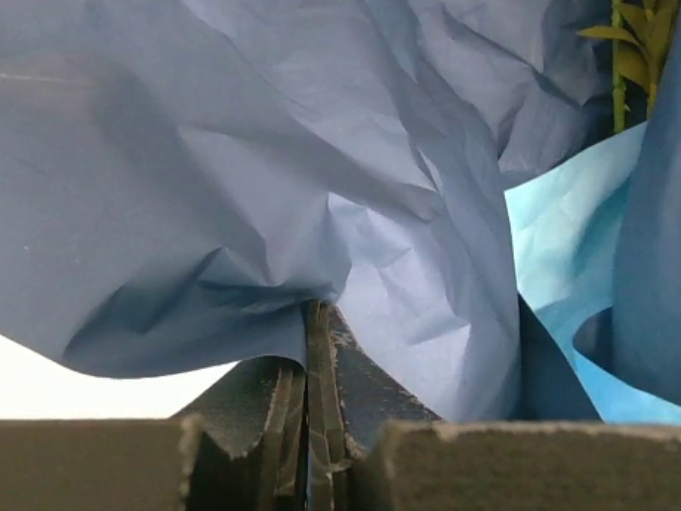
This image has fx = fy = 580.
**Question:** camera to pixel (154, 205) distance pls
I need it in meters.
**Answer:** The depth is 0.269 meters.

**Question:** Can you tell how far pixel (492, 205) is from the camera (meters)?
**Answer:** About 0.290 meters from the camera.

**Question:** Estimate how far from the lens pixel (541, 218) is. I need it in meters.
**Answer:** About 0.290 meters from the camera.

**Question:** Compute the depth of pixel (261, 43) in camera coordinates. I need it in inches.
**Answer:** 11.0 inches from the camera.

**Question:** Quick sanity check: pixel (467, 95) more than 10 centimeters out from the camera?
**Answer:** Yes

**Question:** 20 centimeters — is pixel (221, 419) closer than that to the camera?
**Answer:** Yes

